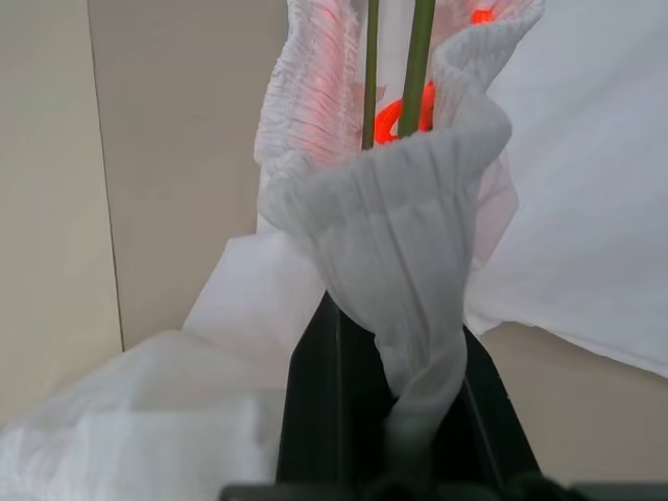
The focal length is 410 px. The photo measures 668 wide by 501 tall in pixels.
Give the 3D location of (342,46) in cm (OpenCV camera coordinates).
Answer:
(0.3, -6.1, 12.3)

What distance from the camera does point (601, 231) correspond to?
0.18 m

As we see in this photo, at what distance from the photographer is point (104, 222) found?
288 mm

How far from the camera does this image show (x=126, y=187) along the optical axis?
28.2cm

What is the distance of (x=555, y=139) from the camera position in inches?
7.84

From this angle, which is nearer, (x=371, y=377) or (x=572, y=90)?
(x=371, y=377)

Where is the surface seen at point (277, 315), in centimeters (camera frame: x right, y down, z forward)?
(-2.9, 3.3, 20.9)

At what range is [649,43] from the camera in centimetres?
19.8

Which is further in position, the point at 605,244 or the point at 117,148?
the point at 117,148

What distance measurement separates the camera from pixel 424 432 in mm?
60

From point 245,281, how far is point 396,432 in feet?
0.56

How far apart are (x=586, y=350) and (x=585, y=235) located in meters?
0.05

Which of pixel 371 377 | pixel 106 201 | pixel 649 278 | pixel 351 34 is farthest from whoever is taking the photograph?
pixel 106 201

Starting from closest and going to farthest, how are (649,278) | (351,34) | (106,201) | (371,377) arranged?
1. (371,377)
2. (351,34)
3. (649,278)
4. (106,201)

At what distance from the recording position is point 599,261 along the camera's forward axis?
18.0 centimetres

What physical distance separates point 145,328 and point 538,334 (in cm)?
21.2

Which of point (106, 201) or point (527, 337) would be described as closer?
point (527, 337)

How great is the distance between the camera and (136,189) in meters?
0.28

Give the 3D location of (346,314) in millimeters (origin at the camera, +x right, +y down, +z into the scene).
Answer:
(2, 10, 64)

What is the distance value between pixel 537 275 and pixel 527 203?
0.04 metres

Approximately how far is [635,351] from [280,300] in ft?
0.52

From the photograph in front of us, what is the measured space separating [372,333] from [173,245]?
0.717 feet

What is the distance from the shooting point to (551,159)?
197 millimetres
